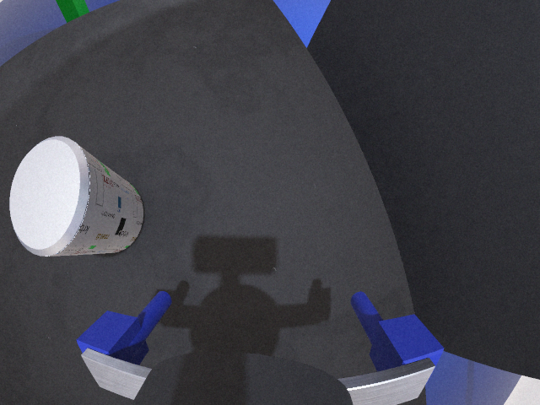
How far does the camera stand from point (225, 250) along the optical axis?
8.39 inches

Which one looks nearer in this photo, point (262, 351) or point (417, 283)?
point (262, 351)

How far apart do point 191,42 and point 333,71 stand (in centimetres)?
43.6

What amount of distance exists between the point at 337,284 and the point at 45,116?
0.418m

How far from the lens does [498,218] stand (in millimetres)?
261

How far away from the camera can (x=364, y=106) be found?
0.501 metres

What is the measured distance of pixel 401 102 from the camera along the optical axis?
396 millimetres

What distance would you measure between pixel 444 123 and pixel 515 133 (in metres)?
0.140

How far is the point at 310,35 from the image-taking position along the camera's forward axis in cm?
131.2

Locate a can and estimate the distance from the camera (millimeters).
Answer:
[72,202], 93 millimeters

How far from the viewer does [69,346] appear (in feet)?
0.505

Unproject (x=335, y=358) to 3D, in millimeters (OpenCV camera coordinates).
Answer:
(74, 176, 215)

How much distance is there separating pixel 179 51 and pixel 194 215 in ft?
0.693

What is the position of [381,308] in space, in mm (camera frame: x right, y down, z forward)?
(133, 126, 236)

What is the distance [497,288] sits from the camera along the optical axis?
271 mm

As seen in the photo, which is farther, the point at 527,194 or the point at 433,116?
the point at 433,116

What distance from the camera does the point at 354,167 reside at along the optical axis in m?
0.258
